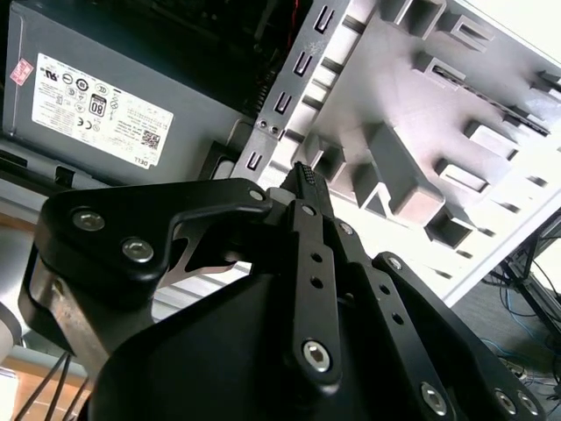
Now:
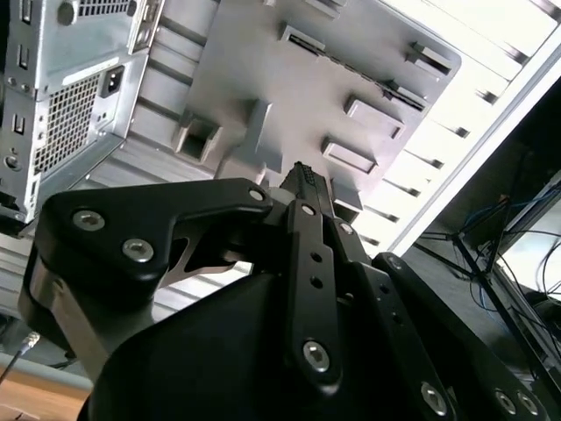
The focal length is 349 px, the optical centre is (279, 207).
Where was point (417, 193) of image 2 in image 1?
[517, 210]
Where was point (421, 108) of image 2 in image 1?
[546, 133]
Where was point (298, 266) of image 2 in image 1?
on the gripper
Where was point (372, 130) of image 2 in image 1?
[489, 152]
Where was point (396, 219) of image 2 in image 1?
[492, 234]
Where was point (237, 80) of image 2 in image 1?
[367, 105]
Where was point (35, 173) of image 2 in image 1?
hidden
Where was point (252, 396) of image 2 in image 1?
on the gripper
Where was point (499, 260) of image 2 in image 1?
[531, 266]
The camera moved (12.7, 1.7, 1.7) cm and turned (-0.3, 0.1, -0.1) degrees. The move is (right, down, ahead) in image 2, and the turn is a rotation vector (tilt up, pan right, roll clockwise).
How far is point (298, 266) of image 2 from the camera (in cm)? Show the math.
Same point in image 1: it moves with the camera, so can't triangulate
Depth by eye ≈ 8.8 cm
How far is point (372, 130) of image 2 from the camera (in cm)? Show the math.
Same point in image 1: (489, 152)
Lens distortion: small
Corrected for the turn = (489, 152) rotated by (0.3, -0.1, 0.1) degrees = (488, 151)
Disparity in x = 488 - 372 = 116 px
Pixels from centre = 488 - 279 = 209 px
Depth = (focal length * move right - pixels from centre * move ahead) / disparity = (349 * 12.7 - 209 * 1.7) / 116 = (4432.3 - 355.3) / 116 = 4077 / 116 = 35.1 cm
